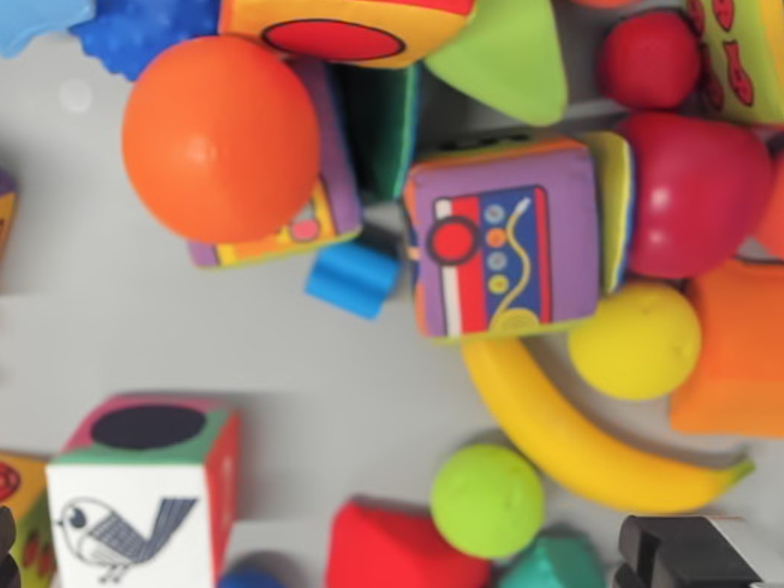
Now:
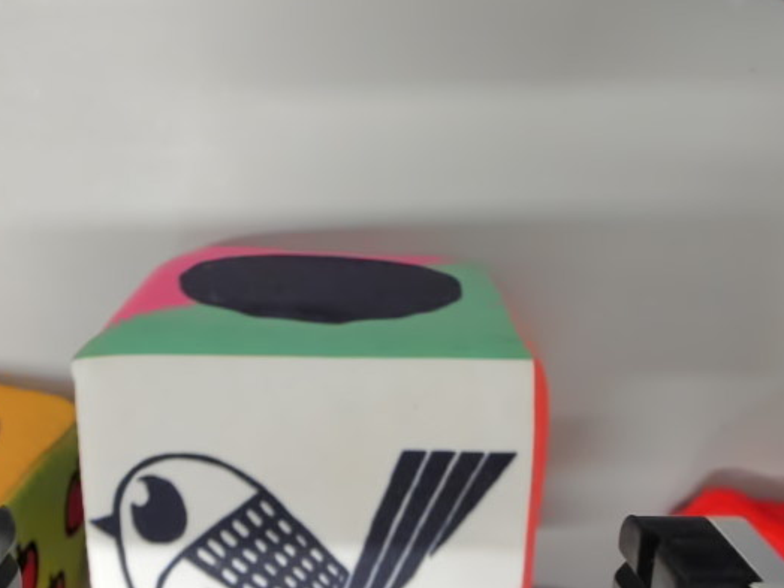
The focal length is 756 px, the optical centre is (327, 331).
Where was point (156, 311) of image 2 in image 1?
[78, 445]
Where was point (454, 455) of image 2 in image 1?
[178, 499]
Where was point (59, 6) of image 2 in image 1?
[45, 301]
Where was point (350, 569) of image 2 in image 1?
[146, 539]
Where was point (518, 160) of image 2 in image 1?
[247, 361]
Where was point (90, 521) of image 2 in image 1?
[53, 522]
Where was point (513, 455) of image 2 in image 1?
[199, 499]
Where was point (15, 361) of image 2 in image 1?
[28, 446]
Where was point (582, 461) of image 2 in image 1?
[293, 491]
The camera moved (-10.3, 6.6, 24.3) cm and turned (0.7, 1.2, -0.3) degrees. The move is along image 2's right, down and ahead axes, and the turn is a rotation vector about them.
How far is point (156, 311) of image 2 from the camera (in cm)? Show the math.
Same point in image 1: (78, 445)
Lens distortion: small
With the camera's turn undone = (78, 445) rotated by (-0.7, -1.2, 0.3) degrees = (59, 454)
Disparity in y = 454 - 311 = 143 px
Pixels from centre = 454 - 331 = 123 px
Depth = (focal length * move down - pixels from centre * move ahead) / disparity = (756 * 6.6 - 123 * 24.3) / 143 = (4989.6 - 2988.9) / 143 = 2000.7 / 143 = 14.0 cm
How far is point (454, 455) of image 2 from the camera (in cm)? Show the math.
Same point in image 1: (178, 499)
Lens distortion: small
With the camera's turn undone = (178, 499) rotated by (-0.7, -1.2, 0.3) degrees = (160, 509)
Disparity in x = 160 - 454 = -294 px
Pixels from centre = 160 - 327 = -167 px
Depth = (focal length * move right - pixels from centre * move ahead) / disparity = (756 * (-10.3) - (-167) * 24.3) / (-294) = (-7786.8 - (-4058.1)) / (-294) = -3728.7 / (-294) = 12.7 cm
